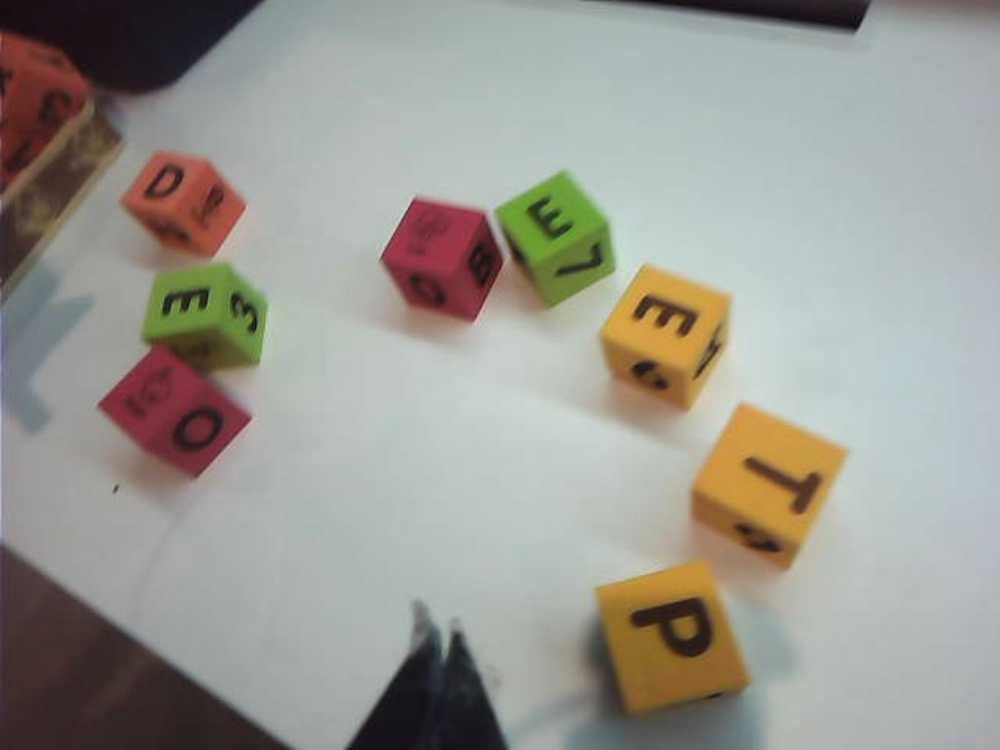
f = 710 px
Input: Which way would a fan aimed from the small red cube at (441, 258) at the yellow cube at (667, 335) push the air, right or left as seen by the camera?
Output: Right
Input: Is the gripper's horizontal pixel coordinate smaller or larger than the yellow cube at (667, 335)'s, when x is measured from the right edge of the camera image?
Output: Larger
